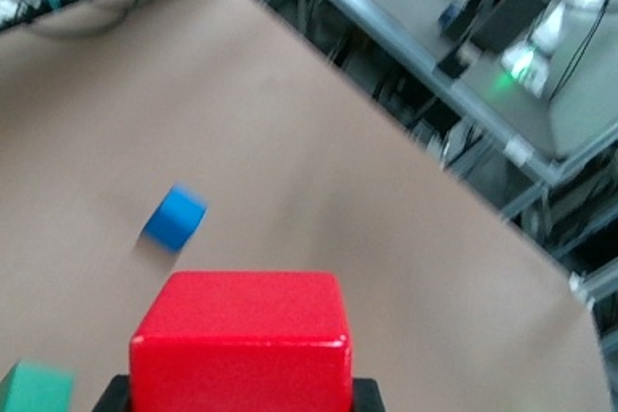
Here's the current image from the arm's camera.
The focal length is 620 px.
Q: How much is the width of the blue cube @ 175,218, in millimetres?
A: 51 mm
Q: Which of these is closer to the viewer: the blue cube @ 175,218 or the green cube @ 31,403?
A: the green cube
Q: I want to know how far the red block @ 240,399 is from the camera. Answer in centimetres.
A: 14.1 cm
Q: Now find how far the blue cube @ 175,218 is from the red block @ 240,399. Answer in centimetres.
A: 59.8 cm
